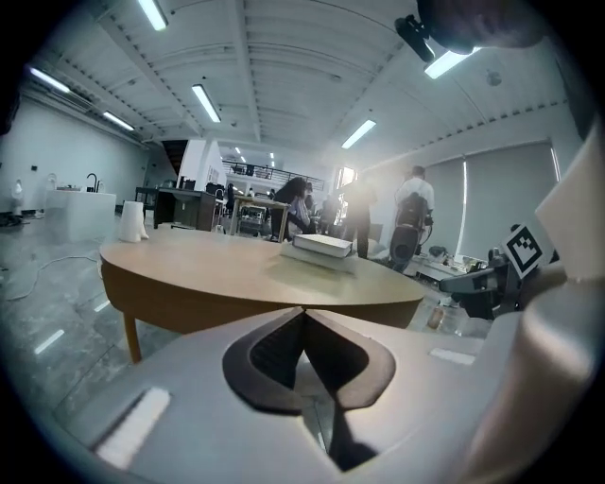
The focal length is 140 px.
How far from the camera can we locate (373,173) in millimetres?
4203

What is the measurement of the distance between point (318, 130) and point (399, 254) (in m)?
3.331

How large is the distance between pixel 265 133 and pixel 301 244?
4376mm

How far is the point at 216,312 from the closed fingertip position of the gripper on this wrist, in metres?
0.179

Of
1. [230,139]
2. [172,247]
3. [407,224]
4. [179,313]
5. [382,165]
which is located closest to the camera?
[179,313]

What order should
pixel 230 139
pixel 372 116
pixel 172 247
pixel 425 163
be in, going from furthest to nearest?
pixel 230 139 > pixel 425 163 > pixel 372 116 > pixel 172 247

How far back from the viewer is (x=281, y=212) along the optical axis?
1.501 metres

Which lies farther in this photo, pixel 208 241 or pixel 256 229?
pixel 256 229

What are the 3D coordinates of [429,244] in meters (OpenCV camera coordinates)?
(2.616, 0.101, 2.355)

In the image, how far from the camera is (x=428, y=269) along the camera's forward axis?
2.226m

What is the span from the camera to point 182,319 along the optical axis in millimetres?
185

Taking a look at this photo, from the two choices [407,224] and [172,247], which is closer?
[172,247]

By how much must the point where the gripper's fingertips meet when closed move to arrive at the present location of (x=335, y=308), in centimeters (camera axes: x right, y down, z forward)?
(4.8, 6.4, 11.6)

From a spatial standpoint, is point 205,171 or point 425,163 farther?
point 205,171

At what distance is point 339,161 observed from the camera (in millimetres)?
3987

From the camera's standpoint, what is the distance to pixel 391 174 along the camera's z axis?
3584mm

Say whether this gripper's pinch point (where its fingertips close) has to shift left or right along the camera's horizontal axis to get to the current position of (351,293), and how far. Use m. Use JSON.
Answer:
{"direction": "right", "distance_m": 0.093}

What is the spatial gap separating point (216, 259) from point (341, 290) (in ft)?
0.976

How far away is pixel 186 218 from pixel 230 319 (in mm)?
2318

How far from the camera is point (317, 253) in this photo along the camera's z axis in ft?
1.440

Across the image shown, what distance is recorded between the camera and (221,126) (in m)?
3.058

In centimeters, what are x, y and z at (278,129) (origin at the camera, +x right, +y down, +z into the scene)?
(-61.8, -288.9, 319.9)

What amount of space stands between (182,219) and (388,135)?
434.0 cm

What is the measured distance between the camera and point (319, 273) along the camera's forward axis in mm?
365

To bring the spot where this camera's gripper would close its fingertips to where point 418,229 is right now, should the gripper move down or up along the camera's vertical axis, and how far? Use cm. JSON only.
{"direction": "up", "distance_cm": 17.2}

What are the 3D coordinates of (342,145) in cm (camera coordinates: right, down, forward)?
(94.9, -220.5, 291.3)

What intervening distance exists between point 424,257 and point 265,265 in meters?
3.294
